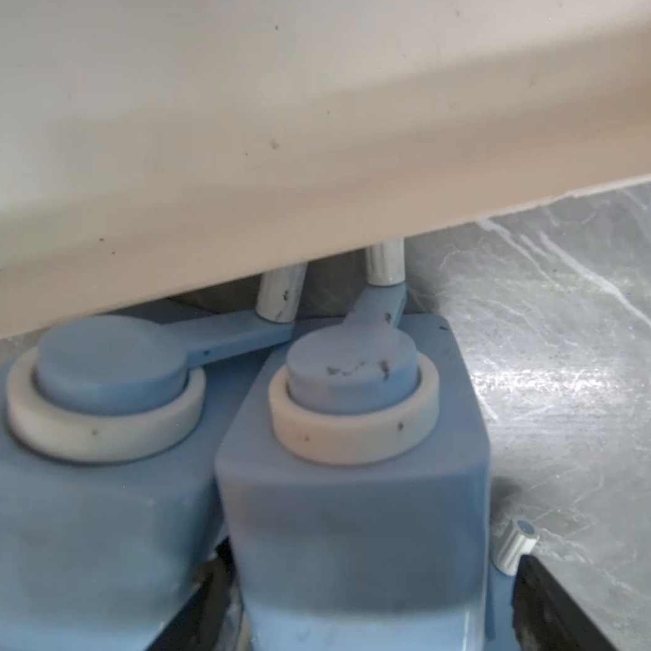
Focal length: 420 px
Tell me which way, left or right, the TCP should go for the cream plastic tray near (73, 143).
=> Left
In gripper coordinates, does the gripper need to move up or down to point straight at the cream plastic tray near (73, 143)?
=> Up
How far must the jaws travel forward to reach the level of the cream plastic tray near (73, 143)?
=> 0.072 metres
